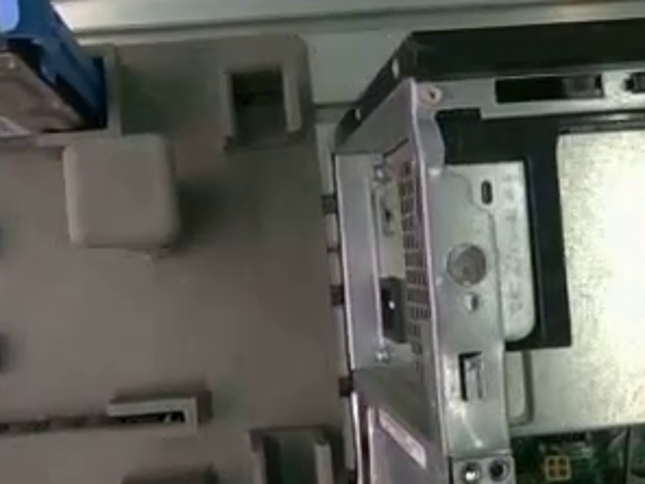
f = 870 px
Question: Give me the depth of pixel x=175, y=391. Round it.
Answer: Approximately 36 centimetres.

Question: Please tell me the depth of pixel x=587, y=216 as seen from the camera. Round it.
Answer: Depth: 22 centimetres.

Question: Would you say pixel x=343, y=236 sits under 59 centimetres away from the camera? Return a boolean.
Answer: true

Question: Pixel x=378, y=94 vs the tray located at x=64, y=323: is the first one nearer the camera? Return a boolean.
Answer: true

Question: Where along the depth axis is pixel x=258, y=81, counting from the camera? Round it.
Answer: I'd say 34 centimetres.

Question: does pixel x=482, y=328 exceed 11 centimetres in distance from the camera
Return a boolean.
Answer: true

